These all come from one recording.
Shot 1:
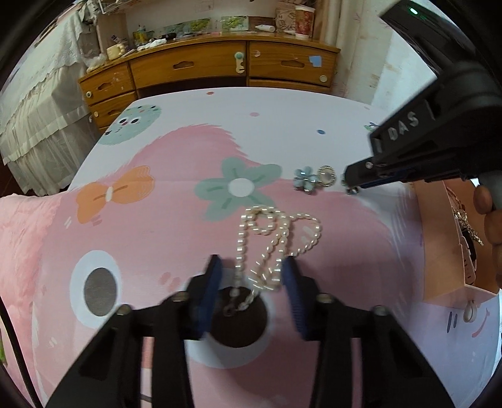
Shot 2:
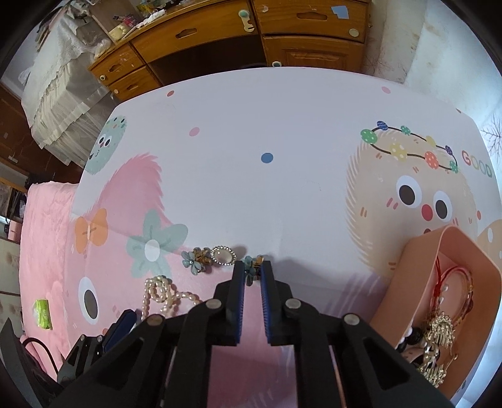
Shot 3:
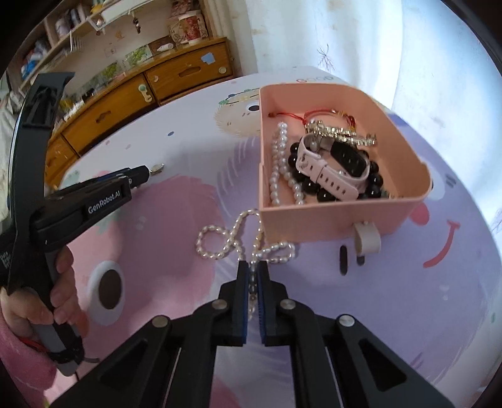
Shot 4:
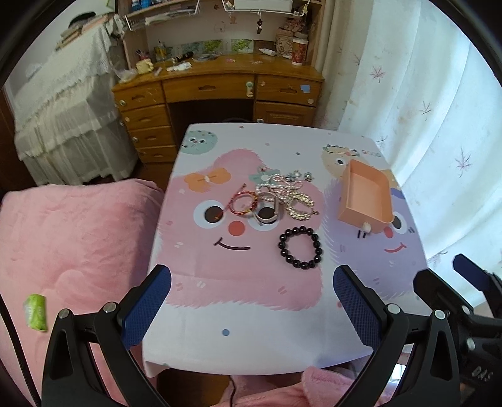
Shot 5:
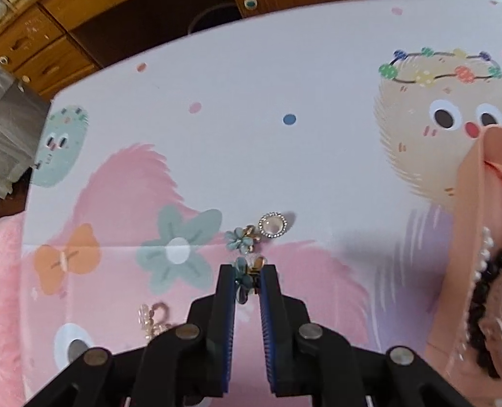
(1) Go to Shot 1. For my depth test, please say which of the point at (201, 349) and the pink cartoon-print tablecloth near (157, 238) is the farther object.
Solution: Probably the pink cartoon-print tablecloth near (157, 238).
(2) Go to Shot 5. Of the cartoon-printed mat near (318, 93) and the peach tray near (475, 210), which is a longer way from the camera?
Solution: Probably the cartoon-printed mat.
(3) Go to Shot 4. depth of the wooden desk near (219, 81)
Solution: Around 803 mm.
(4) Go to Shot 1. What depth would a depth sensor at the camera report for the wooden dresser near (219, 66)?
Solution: Maybe 573 mm.
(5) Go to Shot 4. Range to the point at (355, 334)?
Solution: I'd estimate 272 mm.
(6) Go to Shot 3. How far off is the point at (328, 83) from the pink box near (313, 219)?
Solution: 185 mm or so.
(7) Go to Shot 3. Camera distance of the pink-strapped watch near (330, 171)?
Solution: Somewhere near 125 mm.
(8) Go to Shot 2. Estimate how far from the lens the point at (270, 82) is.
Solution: Its depth is about 186 mm.
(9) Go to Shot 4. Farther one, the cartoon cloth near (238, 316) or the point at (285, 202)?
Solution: The point at (285, 202), by depth.
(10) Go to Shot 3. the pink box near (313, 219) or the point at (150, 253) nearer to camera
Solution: That's the pink box near (313, 219).
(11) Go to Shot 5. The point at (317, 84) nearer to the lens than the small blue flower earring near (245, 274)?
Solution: no
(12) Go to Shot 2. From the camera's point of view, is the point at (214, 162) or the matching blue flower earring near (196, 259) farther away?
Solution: The point at (214, 162) is the farther one.
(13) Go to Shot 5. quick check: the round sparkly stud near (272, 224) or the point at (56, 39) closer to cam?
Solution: Closer: the round sparkly stud near (272, 224)
